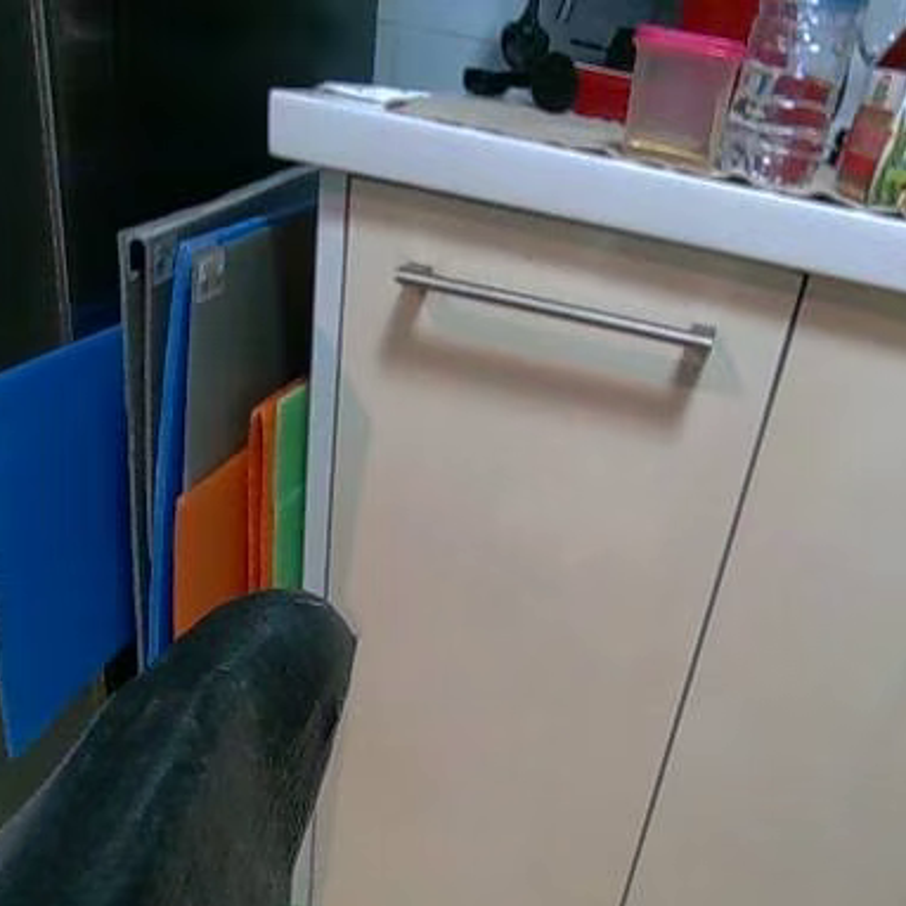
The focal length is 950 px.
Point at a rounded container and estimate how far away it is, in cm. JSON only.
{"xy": [803, 41], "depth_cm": 53.2}
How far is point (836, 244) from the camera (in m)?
0.521
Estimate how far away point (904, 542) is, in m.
0.600
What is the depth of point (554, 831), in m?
0.760
